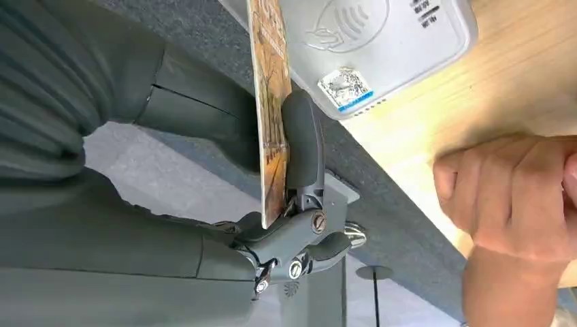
distance the sensor seen at (380,41) to the point at (340,33):
20 mm.
the sensor seen at (380,41) camera range:
140 mm.
depth reading for the point at (454,169):
217 mm.
